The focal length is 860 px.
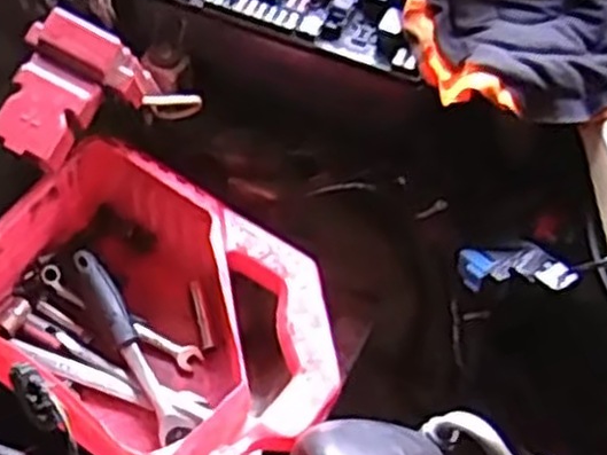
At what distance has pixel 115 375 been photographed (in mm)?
667

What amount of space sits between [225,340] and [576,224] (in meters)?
0.28

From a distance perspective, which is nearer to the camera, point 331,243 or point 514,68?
point 514,68

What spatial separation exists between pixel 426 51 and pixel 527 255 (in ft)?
0.51

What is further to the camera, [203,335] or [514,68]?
[203,335]

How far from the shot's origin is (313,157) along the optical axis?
2.232 ft

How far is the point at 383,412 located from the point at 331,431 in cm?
20.6

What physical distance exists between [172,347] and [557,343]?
28.9 cm

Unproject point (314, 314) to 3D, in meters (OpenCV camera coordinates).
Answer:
(0.007, 0.065, 0.639)

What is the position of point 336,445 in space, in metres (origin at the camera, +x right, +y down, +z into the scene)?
(0.020, 0.132, 0.521)

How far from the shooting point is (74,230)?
2.393ft

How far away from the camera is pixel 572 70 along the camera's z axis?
611mm

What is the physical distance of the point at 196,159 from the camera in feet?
2.30

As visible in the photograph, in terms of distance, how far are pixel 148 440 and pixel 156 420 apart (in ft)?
0.06

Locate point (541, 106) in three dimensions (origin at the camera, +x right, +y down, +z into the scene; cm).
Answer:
(14.9, -7.5, 60.7)

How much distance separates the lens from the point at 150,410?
654mm

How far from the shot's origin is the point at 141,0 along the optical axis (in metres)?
0.67

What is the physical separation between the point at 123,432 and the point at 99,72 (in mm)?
271

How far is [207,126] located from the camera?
2.255 feet

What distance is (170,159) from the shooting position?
70.8 centimetres
